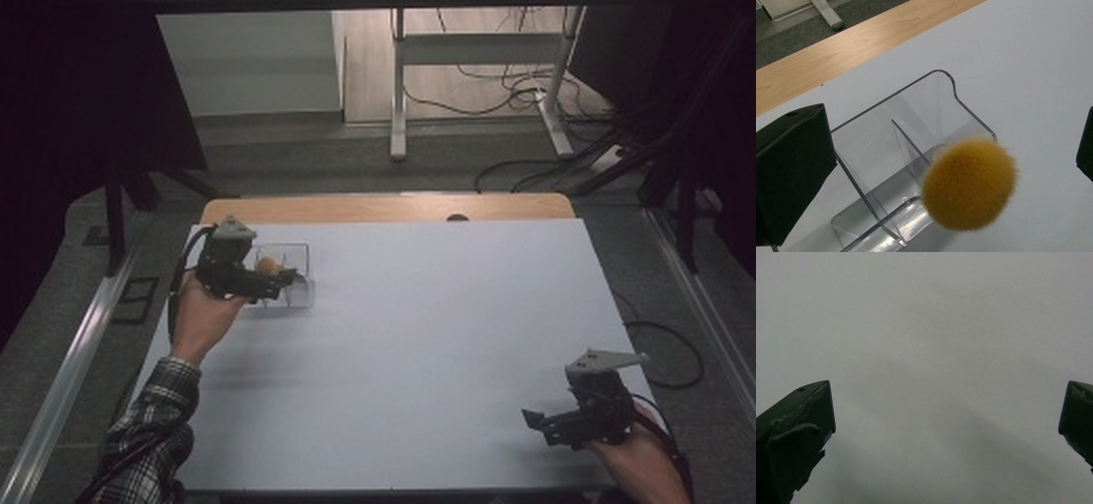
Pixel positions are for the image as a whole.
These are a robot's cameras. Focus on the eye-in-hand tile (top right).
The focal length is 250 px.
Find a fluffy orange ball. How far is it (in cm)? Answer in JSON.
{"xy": [968, 184], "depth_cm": 7.3}
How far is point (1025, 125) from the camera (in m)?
0.263
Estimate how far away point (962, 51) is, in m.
0.317
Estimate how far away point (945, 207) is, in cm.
7.6
